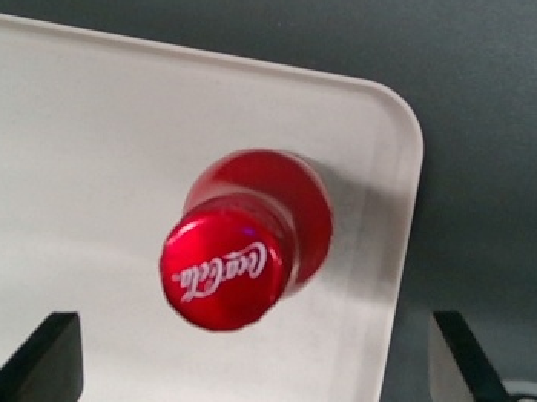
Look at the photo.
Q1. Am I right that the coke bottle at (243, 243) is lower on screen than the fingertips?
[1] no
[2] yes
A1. 1

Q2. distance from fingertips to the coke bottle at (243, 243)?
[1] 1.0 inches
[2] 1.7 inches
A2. 2

